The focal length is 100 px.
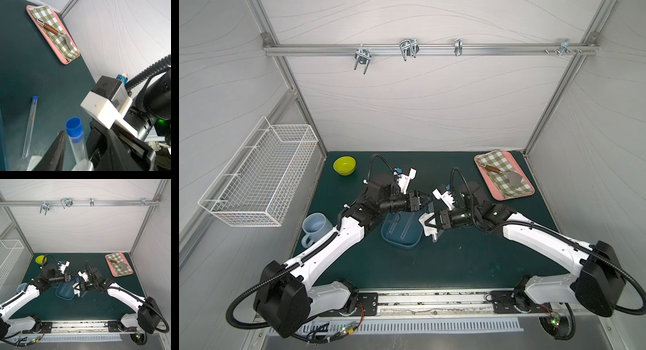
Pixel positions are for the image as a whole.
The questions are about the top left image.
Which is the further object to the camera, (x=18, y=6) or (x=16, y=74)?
(x=18, y=6)

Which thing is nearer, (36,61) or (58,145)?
(58,145)

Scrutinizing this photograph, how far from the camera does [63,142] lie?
0.290ft

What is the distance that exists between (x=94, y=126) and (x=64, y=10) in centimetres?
77.3

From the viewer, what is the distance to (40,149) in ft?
0.952

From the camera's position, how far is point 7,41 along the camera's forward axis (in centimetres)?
31.9

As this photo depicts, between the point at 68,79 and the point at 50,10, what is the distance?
1.274 ft

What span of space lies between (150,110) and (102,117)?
11.4 cm

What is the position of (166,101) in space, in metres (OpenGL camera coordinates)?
(0.115, -0.020, -0.135)

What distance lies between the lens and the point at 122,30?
55.5 cm

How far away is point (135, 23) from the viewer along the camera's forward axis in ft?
1.703

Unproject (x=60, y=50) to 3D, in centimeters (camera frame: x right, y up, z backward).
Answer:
(-13.1, 17.5, -50.5)

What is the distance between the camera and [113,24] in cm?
56.8

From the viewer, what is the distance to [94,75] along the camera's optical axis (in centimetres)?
72.2

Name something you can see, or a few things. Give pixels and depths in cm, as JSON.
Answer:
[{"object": "loose tube", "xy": [30, 127], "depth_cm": 28.8}]

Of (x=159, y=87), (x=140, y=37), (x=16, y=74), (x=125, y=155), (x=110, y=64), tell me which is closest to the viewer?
(x=125, y=155)

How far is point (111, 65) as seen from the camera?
0.648 metres

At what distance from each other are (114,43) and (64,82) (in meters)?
0.392
